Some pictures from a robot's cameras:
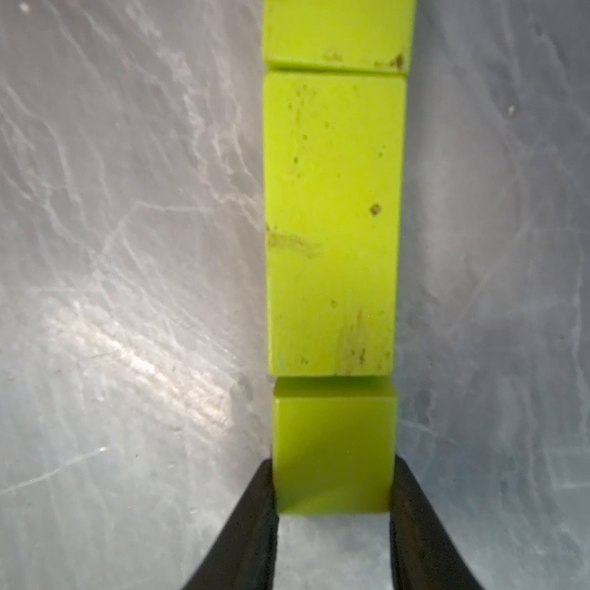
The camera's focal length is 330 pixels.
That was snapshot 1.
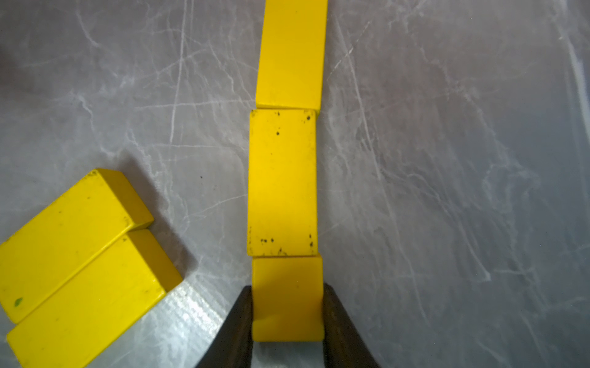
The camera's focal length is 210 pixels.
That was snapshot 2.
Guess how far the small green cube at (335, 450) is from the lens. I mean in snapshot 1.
0.080 m
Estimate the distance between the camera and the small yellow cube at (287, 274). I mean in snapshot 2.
0.088 m
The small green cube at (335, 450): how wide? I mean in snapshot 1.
0.030 m
